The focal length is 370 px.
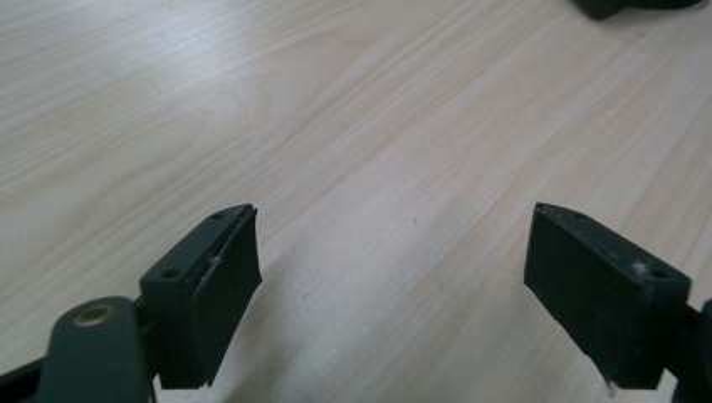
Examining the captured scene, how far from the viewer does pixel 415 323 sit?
0.375ft

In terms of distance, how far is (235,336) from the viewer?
109mm

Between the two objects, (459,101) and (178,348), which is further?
(459,101)

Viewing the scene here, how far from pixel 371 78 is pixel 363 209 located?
0.068 meters

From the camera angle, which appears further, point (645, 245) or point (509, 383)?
point (645, 245)

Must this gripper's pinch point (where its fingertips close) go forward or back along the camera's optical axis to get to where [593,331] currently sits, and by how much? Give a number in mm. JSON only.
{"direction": "back", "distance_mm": 41}

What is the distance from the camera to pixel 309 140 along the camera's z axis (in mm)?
146

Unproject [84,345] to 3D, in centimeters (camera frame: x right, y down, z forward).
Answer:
(-4.1, 2.2, 5.5)

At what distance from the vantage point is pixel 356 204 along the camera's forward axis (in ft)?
0.439

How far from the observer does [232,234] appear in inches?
3.23

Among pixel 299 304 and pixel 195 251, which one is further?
pixel 299 304

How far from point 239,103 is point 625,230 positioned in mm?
159

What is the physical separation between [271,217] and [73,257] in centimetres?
6.4

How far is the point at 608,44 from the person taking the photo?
190 millimetres

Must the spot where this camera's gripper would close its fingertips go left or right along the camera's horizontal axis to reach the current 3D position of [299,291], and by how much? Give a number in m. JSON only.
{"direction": "left", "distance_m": 0.028}

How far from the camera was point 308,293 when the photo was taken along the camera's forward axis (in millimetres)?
116

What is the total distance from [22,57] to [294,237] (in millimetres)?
147

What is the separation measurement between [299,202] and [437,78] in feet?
0.297

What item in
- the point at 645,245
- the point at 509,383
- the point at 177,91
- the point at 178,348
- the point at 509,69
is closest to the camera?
the point at 178,348

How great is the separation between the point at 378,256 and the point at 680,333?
7.9 cm

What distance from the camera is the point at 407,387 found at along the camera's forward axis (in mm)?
105

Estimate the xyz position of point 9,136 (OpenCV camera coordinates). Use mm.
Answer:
(-131, -24, 136)

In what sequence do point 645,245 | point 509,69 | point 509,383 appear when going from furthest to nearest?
point 509,69, point 645,245, point 509,383

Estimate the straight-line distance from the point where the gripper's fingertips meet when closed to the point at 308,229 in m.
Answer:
0.030

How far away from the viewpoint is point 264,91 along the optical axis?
0.157 metres

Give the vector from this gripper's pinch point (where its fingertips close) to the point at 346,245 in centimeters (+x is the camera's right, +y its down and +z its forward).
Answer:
(-1.3, 0.8, 1.2)

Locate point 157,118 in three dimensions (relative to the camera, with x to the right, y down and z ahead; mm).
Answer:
(-80, -34, 146)
